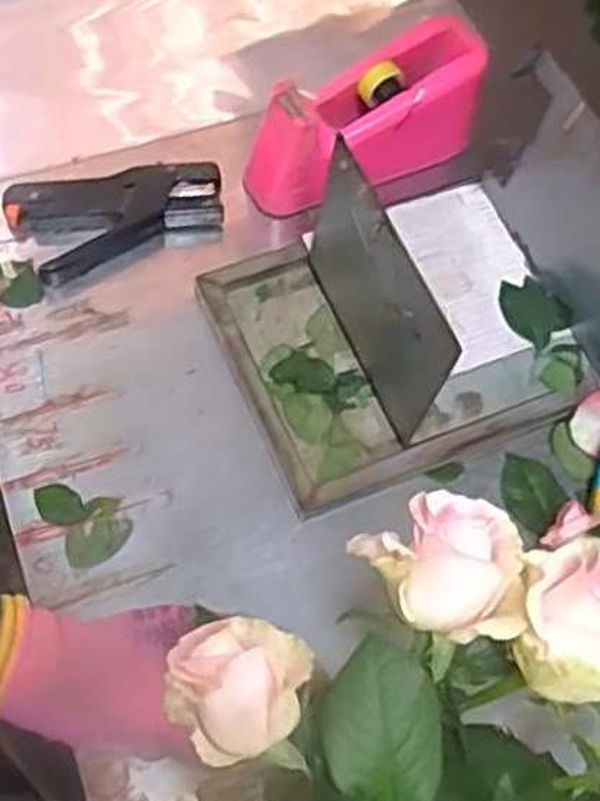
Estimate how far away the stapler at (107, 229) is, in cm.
75.9
